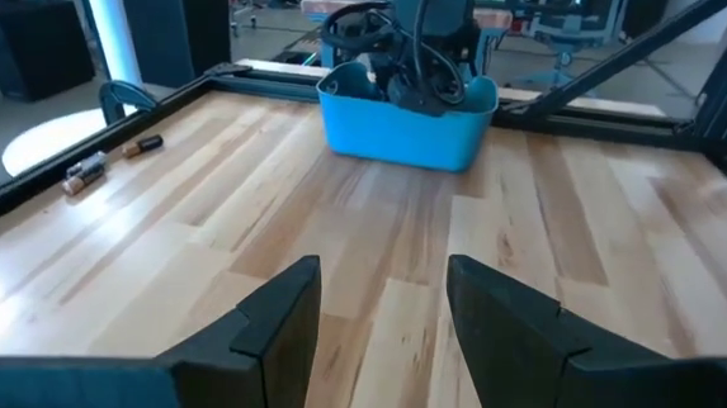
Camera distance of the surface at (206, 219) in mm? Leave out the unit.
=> 387
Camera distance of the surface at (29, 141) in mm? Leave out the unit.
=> 914
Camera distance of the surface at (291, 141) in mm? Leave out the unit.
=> 532
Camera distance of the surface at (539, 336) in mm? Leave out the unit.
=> 66
